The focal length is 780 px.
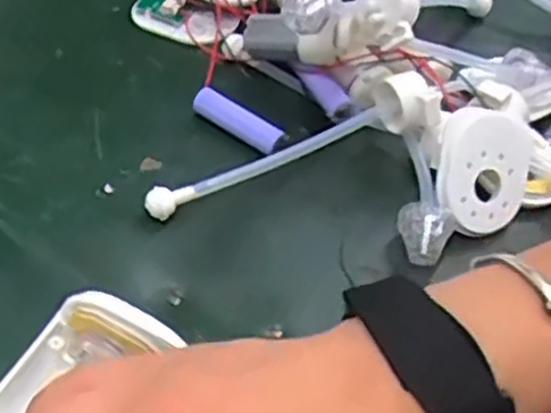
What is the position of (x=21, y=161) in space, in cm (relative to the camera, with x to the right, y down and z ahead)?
(-11.8, -2.1, 36.2)

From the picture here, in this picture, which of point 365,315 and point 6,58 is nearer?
point 365,315

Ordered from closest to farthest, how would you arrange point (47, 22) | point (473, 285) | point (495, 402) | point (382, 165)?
point (495, 402) < point (473, 285) < point (382, 165) < point (47, 22)

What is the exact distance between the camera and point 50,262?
33.2 cm

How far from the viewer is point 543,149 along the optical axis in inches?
15.39

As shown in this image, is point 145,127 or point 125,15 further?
point 125,15

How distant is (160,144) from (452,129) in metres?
0.142

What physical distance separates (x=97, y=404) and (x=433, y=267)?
0.178 metres

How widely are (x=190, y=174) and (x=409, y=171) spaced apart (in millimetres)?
107

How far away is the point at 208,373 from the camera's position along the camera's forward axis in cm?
23.3

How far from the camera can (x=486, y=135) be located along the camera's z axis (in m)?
0.358

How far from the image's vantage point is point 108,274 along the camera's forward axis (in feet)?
1.102

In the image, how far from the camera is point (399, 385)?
0.743 ft

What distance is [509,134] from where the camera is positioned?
364 mm

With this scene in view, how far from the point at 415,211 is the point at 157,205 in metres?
0.116

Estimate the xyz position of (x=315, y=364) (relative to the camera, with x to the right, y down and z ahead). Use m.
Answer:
(0.012, 0.048, 0.236)

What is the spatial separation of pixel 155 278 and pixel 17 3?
0.667 feet

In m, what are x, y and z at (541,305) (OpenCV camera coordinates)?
(0.083, 0.031, 0.245)

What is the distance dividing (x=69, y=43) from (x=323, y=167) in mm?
159

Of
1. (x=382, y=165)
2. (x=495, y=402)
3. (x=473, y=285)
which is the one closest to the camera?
(x=495, y=402)

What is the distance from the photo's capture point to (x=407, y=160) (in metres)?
0.388

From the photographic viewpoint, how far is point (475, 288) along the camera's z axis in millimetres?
260

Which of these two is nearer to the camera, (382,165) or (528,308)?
(528,308)
